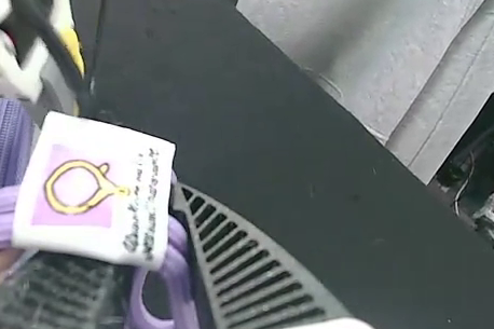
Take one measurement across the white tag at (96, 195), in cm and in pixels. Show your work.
Physical span: about 3.0 cm
Edges: (86, 256), (108, 124)
Apparent span = sqrt((108 - 86)^2 + (256 - 124)^2) = 134 px
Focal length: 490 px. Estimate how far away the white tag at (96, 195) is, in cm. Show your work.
Depth = focal length * physical span / apparent span = 490 * 3.0 / 134 = 11.0 cm
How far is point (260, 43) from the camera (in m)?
0.519
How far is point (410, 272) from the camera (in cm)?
38.8
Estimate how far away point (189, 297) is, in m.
0.109
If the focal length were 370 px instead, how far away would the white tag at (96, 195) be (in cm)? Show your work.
Depth = focal length * physical span / apparent span = 370 * 3.0 / 134 = 8.3 cm
